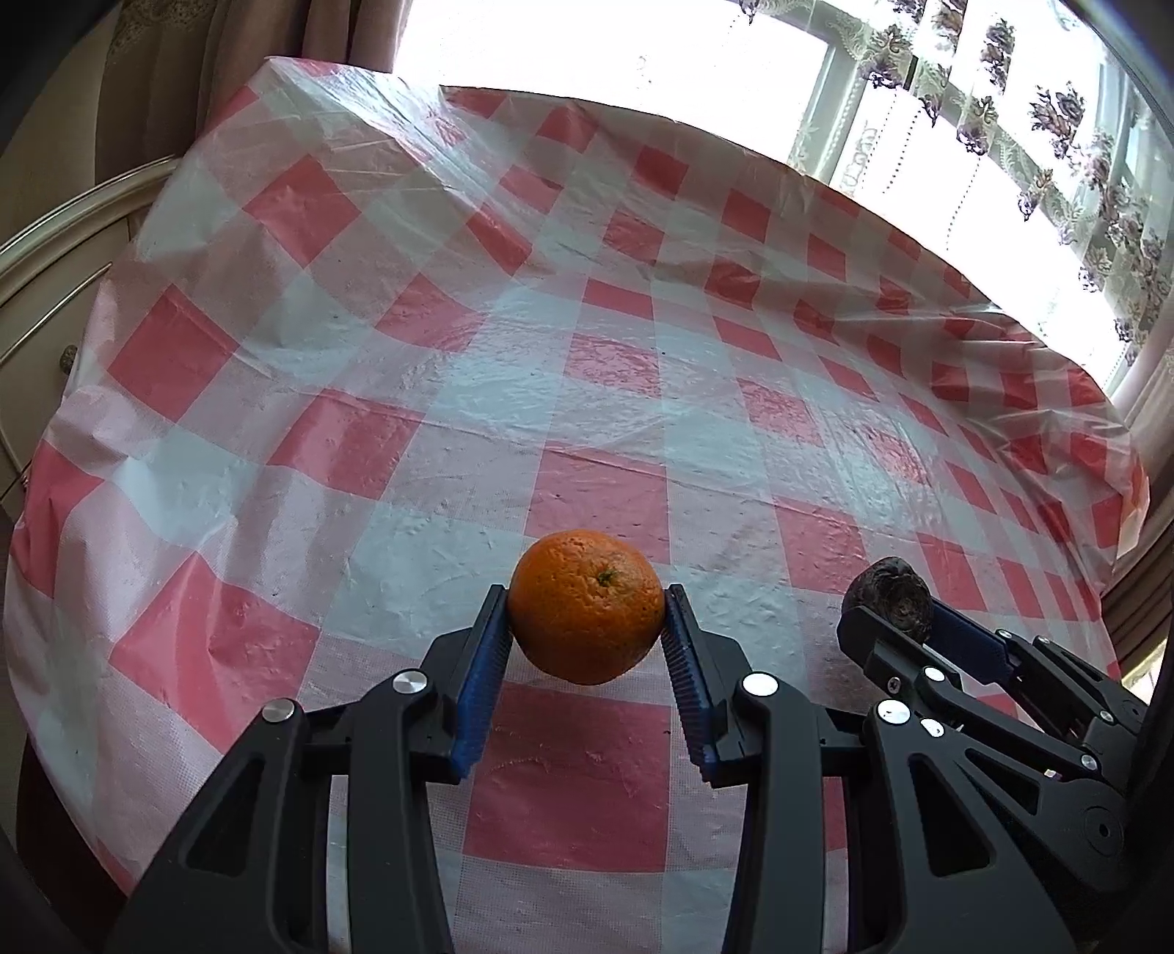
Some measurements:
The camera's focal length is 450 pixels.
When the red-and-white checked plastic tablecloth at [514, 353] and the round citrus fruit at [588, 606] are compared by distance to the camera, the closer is the round citrus fruit.
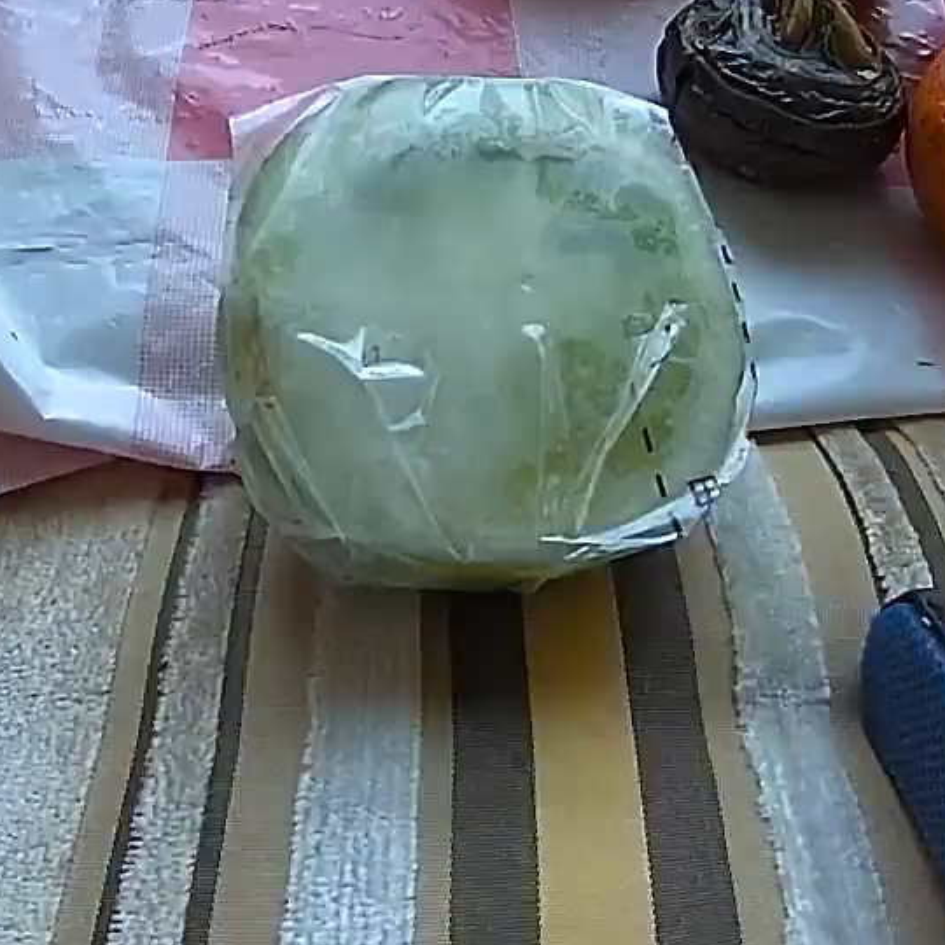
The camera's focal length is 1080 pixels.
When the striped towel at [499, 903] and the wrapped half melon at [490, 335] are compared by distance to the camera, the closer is the striped towel.
